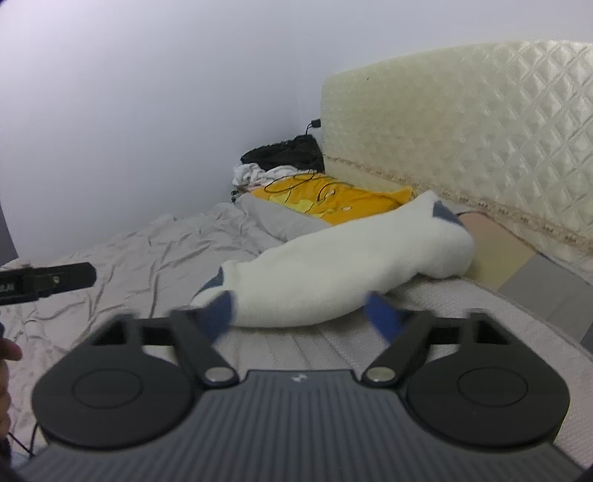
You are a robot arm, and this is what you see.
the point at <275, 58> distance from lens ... 129.8 cm
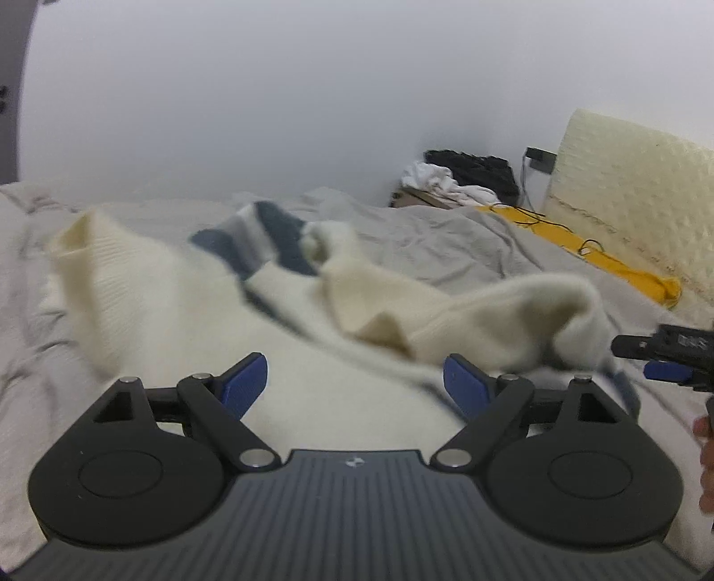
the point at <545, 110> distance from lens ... 116.6 cm
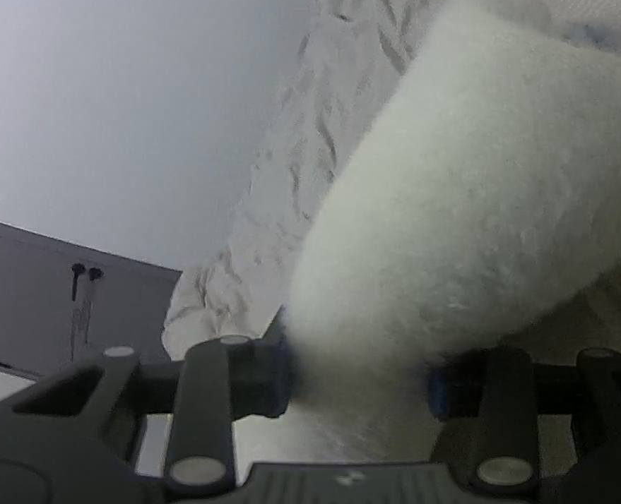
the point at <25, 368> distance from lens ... 198.4 cm
